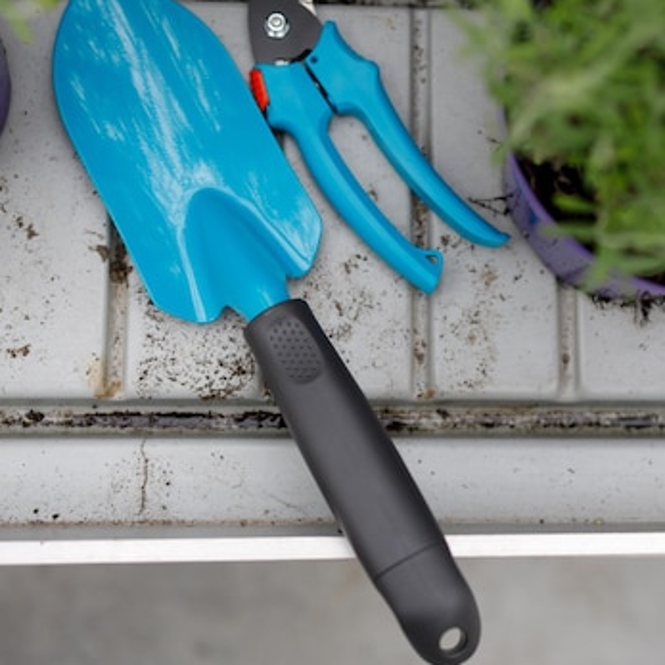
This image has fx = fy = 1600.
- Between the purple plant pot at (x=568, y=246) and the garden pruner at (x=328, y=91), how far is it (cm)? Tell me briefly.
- Roughly 13.5 centimetres.
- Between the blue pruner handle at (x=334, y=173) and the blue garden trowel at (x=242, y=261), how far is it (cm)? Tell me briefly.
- Roughly 5.7 centimetres.
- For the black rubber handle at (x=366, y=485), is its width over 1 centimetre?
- yes
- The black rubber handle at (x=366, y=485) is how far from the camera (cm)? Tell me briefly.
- Depth: 65.6 centimetres.
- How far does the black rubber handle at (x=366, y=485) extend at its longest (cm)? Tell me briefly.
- Approximately 16.4 centimetres.
